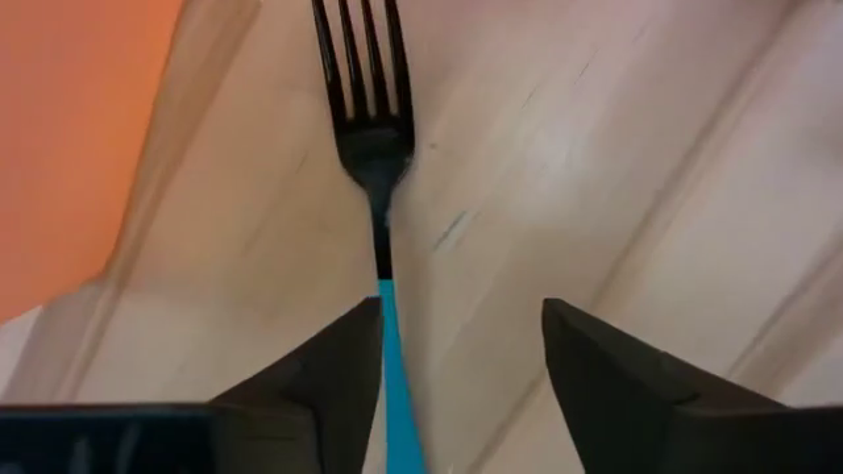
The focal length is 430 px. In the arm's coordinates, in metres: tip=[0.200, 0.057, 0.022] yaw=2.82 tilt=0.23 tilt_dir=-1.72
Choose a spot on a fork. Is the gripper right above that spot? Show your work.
Fork: at (373, 132)
Going straight down, the gripper lands at: (459, 284)
Gap right in the image: about -0.028 m
Gap up in the image: about 0.050 m
Image right, in the arm's axes = (cos(yaw), sin(yaw)) = (cos(2.82), sin(2.82)) = (-0.949, 0.316)
Image up, in the arm's axes = (-sin(yaw), cos(yaw)) = (-0.316, -0.949)
Move = gap right * image right + gap up * image up = -0.028 * (-0.949, 0.316) + 0.050 * (-0.316, -0.949) = (0.011, -0.056) m
New position = tip + move = (0.200, 0.057) + (0.011, -0.056) = (0.211, 0.001) m
Distance to move = sqrt(0.011^2 + (-0.056)^2) = 0.057 m
Lined up (within 0.02 m)? 0.057 >= 0.02, so no
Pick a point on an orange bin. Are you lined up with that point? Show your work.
Orange bin: at (59, 171)
Going straight down, the gripper lands at: (459, 284)
Gap right in the image: about -0.110 m
Gap up in the image: about 0.037 m
Image right, in the arm's axes = (cos(yaw), sin(yaw)) = (cos(2.82), sin(2.82)) = (-0.949, 0.316)
Image up, in the arm's axes = (-sin(yaw), cos(yaw)) = (-0.316, -0.949)
Move = gap right * image right + gap up * image up = -0.110 * (-0.949, 0.316) + 0.037 * (-0.316, -0.949) = (0.093, -0.070) m
New position = tip + move = (0.200, 0.057) + (0.093, -0.070) = (0.293, -0.013) m
Distance to move = sqrt(0.093^2 + (-0.070)^2) = 0.116 m
Lined up (within 0.02 m)? 0.116 >= 0.02, so no
